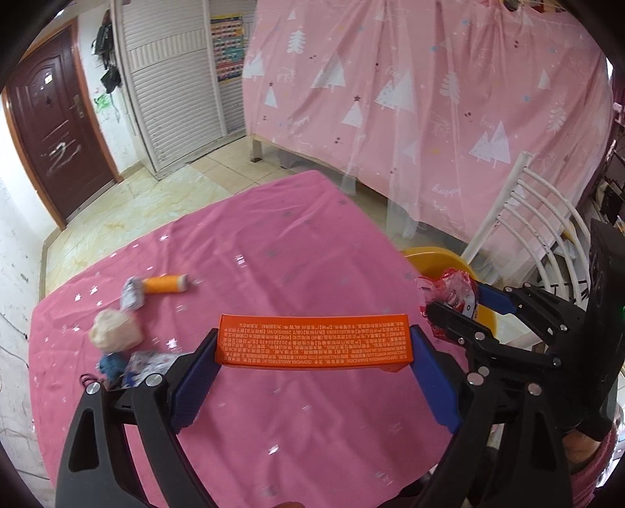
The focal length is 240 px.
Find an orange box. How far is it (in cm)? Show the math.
Location: (248, 341)
Endpoints: (314, 317), (314, 369)
Size in pixels = 369 - 317 = 52 px
True size ~ 2.3 cm
Depth = focal length * true size / size in pixels = 240 * 2.3 / 52 = 10.6 cm
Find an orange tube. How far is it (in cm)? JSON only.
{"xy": [166, 283], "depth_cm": 21.9}
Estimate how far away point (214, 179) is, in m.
1.647
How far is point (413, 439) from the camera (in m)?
0.146
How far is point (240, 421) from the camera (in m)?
0.157
